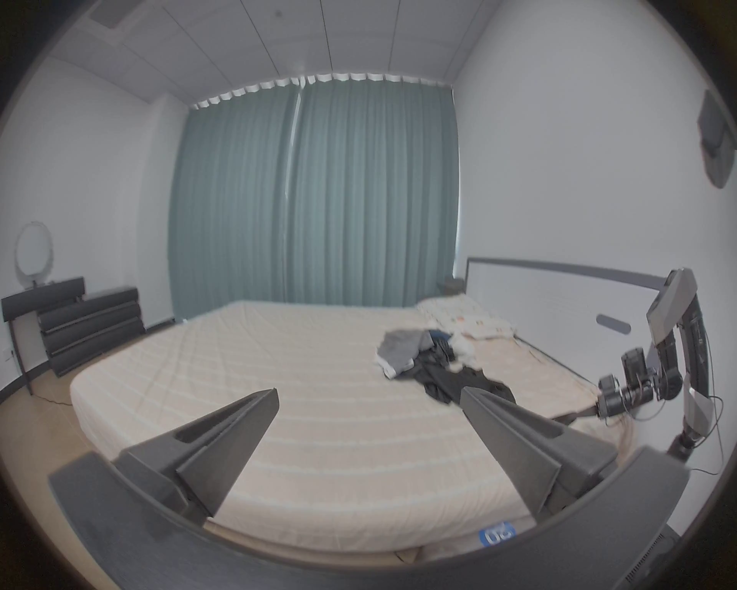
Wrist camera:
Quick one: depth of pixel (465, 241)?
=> Approximately 5.5 feet
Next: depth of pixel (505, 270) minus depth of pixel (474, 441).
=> Approximately 2.3 feet
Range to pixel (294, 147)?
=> Approximately 5.4 feet
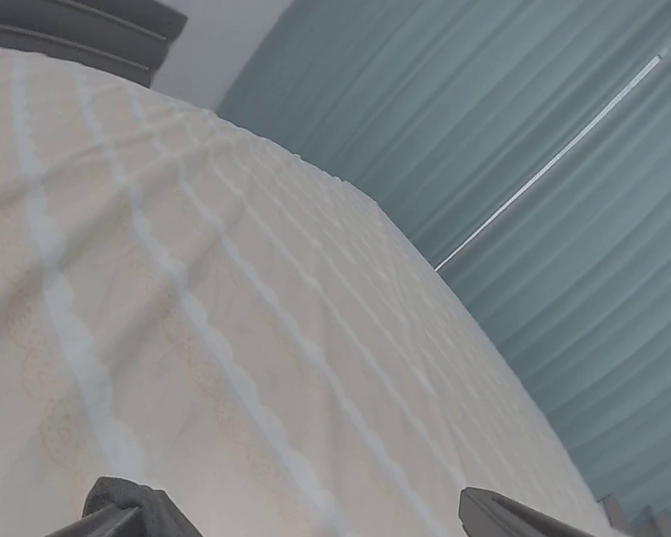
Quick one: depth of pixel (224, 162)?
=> Approximately 1.3 feet
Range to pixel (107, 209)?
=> Approximately 0.6 feet
